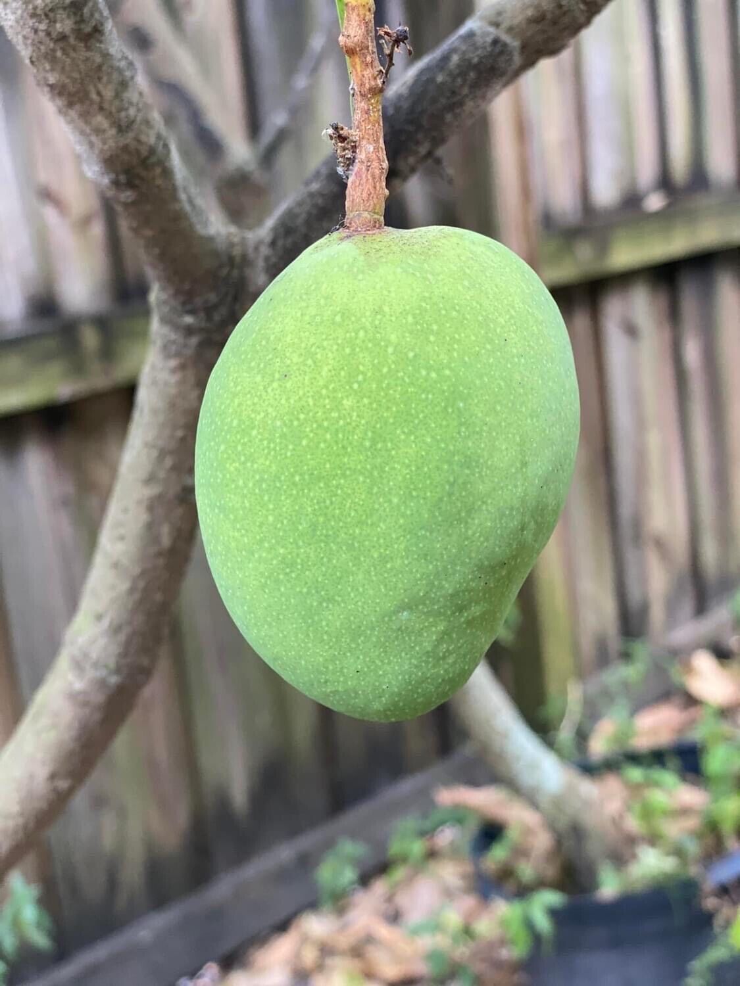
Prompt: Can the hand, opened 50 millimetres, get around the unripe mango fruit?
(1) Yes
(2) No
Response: 2

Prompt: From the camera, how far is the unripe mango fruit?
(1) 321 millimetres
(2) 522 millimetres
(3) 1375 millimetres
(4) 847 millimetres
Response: 1

